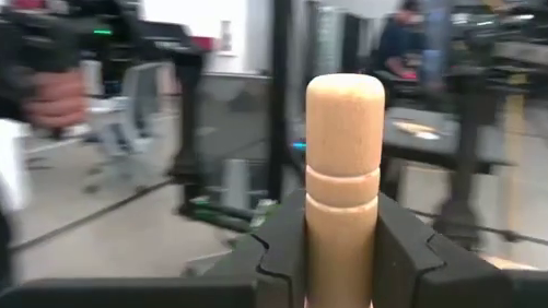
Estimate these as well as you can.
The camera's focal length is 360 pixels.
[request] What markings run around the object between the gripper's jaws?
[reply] Horizontal grooves
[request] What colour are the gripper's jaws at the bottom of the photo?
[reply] Black
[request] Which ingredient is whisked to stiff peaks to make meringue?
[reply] Egg whites
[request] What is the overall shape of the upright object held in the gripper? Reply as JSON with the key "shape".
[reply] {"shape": "cylinder"}
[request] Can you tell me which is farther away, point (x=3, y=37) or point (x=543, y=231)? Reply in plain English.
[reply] The more distant is point (x=543, y=231).
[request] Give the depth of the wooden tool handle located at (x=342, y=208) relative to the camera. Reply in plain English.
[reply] 0.079m from the camera.
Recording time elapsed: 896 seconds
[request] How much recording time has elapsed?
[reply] The elapsed recording time is 896 seconds.
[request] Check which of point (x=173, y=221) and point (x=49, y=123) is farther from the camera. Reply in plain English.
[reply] That's point (x=173, y=221).
